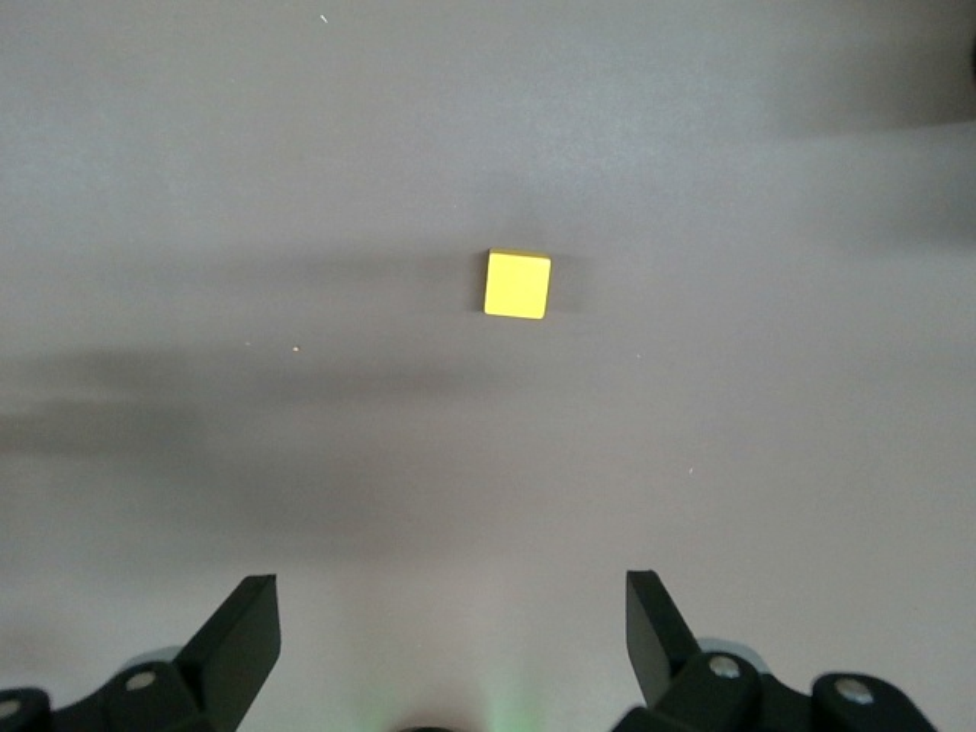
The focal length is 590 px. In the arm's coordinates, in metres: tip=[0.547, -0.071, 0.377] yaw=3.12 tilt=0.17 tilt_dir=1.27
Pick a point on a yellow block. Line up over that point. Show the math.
Yellow block: pixel (516, 285)
Where the gripper would land: (494, 317)
Error right in the picture ≈ 0.019 m
Error up in the picture ≈ 0.034 m
Picture right, in the arm's axes = (cos(yaw), sin(yaw)) = (cos(3.12), sin(3.12)) = (-1.000, 0.022)
Picture up, in the arm's axes = (-sin(yaw), cos(yaw)) = (-0.022, -1.000)
Move = error right · picture right + error up · picture up = 0.019 · (-1.000, 0.022) + 0.034 · (-0.022, -1.000) = (-0.020, -0.034) m
New position = tip + move = (0.547, -0.071) + (-0.020, -0.034) = (0.527, -0.105) m
Distance to move = √((-0.020)² + (-0.034)²) = 0.039 m
Already lined up (within 0.02 m)? 0.039 ≥ 0.02, so no
